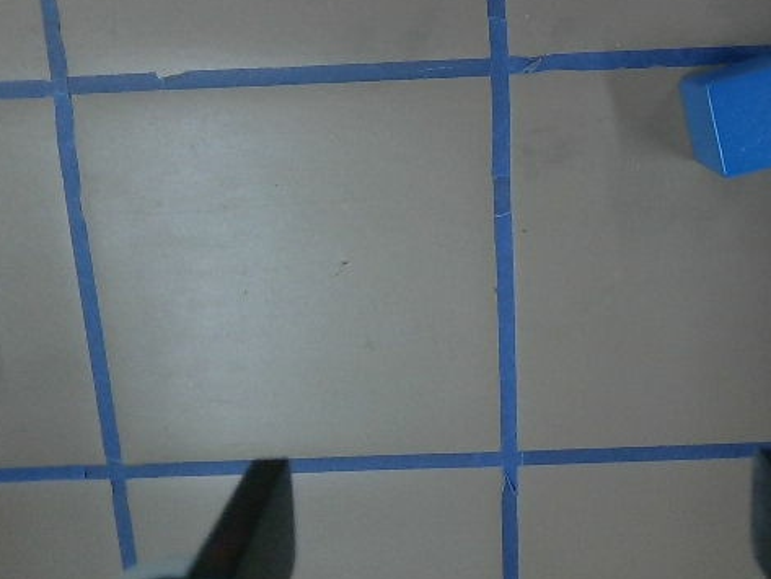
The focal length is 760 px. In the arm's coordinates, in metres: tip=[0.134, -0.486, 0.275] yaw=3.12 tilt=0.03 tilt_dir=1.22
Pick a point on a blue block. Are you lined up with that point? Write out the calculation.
Blue block: at (748, 111)
Going straight down, the gripper lands at: (488, 229)
Offset right in the image ≈ 0.127 m
Offset up in the image ≈ 0.066 m
Image right, in the arm's axes = (cos(yaw), sin(yaw)) = (cos(3.12), sin(3.12)) = (-1.000, 0.022)
Image up, in the arm's axes = (-sin(yaw), cos(yaw)) = (-0.022, -1.000)
Move = offset right · image right + offset up · image up = 0.127 · (-1.000, 0.022) + 0.066 · (-0.022, -1.000) = (-0.128, -0.063) m
Target = tip + move = (0.134, -0.486) + (-0.128, -0.063) = (0.006, -0.549) m
Distance to move = √((-0.128)² + (-0.063)²) = 0.143 m
Lined up (within 0.02 m)? 0.143 ≥ 0.02, so no
